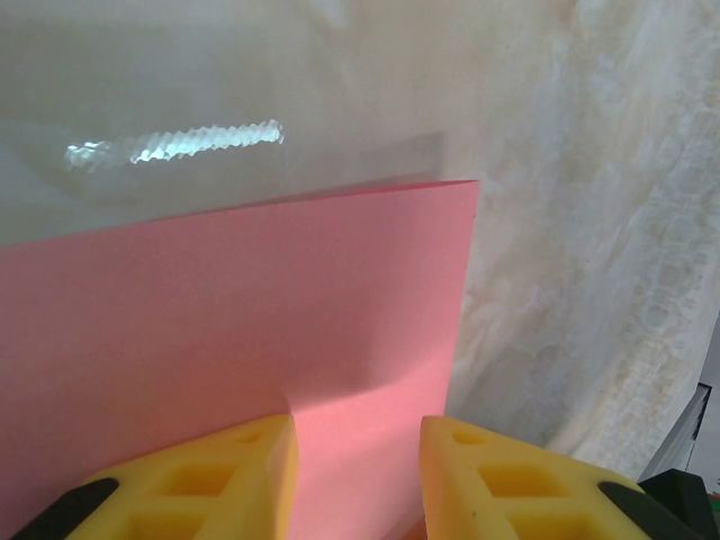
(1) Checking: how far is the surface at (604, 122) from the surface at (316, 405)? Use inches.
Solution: 5.4 inches
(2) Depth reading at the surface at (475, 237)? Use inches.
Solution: 4.7 inches
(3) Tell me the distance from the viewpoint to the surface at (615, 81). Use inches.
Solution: 5.9 inches
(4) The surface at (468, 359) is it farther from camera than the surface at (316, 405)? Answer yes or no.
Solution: yes
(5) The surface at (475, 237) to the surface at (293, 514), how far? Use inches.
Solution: 3.2 inches
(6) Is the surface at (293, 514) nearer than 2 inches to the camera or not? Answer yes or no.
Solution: no
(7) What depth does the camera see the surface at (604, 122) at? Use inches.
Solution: 6.0 inches
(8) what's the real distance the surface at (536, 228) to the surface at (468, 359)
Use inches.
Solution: 1.8 inches
